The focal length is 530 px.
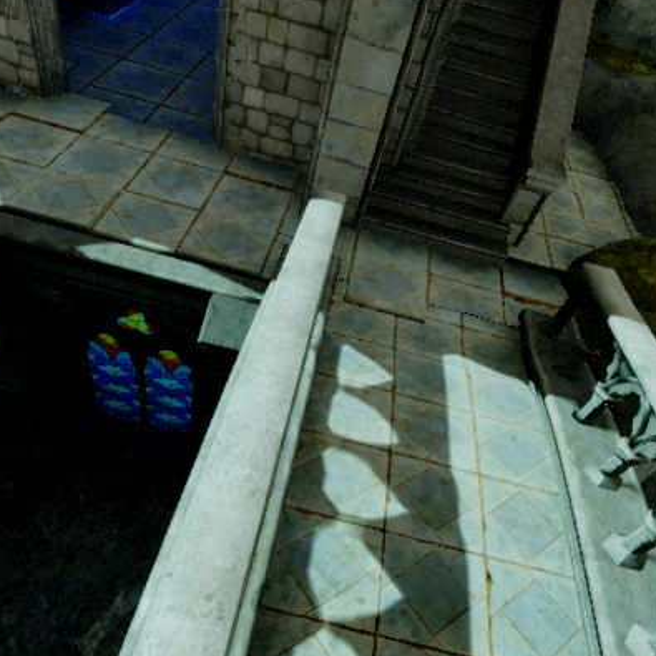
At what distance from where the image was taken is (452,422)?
17.8 feet

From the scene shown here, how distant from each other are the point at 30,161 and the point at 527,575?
7.50 m

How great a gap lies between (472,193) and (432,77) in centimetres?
175

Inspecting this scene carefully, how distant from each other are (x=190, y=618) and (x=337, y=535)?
2061mm

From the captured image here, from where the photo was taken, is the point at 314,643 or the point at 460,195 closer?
the point at 314,643

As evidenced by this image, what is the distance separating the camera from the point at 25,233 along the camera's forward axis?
20.7 feet

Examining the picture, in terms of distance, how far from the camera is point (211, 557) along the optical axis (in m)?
2.62

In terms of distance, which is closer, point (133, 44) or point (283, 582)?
point (283, 582)

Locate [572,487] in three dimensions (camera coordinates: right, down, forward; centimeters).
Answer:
(216, 137, 478)

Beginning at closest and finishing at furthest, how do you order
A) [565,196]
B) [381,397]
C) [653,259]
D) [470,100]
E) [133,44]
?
1. [381,397]
2. [653,259]
3. [470,100]
4. [565,196]
5. [133,44]

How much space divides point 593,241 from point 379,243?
143 inches

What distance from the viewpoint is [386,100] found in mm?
6050

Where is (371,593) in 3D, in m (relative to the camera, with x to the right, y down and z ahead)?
(0.33, 1.92, 4.13)

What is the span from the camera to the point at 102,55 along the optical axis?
9254mm

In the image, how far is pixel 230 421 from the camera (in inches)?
123

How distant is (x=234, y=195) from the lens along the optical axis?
7504mm

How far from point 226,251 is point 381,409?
9.41 feet

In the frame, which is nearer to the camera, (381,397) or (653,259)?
(381,397)

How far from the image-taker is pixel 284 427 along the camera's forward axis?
10.4 feet

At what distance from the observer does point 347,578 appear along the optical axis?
4169 millimetres

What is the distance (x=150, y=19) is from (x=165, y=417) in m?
8.21

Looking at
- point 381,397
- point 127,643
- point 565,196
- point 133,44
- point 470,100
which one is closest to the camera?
point 127,643

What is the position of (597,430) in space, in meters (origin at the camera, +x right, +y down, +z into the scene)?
(2.69, 1.00, 5.35)
